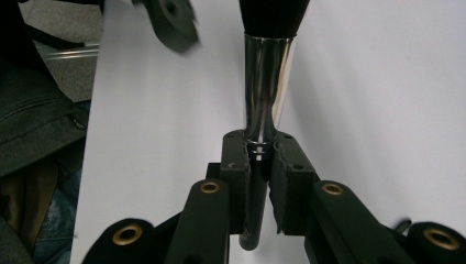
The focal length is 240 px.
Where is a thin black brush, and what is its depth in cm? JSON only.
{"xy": [273, 17], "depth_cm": 6.2}
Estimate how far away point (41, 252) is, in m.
0.23
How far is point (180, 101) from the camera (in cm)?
21.4
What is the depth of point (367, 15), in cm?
27.1
